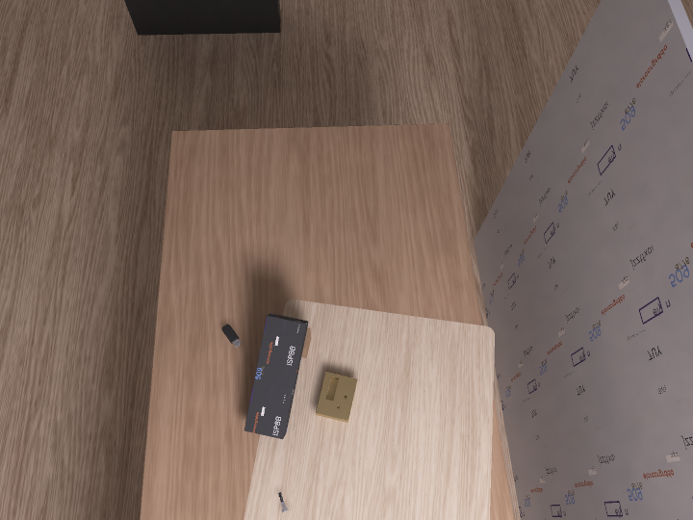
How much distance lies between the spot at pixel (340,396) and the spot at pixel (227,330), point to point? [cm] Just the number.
25.0
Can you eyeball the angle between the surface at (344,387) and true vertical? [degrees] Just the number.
90
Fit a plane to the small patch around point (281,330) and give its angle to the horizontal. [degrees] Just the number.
25
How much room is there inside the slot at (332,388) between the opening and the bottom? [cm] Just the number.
1.3
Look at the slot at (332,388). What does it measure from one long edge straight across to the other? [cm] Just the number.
1.4
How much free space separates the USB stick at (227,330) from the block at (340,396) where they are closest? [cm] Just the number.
17.1
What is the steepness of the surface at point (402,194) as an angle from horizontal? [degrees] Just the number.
0
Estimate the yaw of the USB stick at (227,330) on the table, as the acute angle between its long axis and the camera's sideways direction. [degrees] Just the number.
52
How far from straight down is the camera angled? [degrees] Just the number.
25
